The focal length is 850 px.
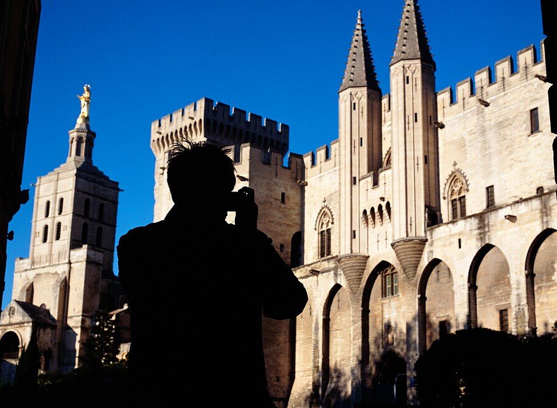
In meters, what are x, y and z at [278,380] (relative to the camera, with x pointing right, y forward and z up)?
(0.00, 40.61, -8.42)

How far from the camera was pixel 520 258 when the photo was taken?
28.4 meters

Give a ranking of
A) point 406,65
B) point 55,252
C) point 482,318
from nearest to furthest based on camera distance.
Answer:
point 482,318 < point 406,65 < point 55,252

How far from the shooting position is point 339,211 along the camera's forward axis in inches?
1553

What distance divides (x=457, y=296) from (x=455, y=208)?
5.04m

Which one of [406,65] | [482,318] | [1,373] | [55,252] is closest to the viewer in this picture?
[482,318]

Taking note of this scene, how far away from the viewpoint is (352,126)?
3910cm

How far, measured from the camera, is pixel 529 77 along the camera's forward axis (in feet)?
107

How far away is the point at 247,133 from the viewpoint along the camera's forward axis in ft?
171

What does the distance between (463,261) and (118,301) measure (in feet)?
140

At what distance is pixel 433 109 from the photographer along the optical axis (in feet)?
118

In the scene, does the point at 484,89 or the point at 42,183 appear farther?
the point at 42,183

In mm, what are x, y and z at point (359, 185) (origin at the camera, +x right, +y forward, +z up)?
(3643, 38081, 827)

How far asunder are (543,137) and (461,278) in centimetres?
609

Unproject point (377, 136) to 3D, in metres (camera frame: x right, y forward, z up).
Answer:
(4.55, 39.11, 3.10)

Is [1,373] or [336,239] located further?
[1,373]

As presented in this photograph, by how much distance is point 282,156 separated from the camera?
150ft

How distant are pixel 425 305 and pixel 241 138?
71.9ft

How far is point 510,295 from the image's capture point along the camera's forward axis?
1134 inches

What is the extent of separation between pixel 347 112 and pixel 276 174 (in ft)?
22.1

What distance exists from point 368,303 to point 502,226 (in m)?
8.35

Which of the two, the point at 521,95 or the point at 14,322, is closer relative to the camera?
the point at 521,95

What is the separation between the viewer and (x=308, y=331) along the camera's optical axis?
39.5 metres
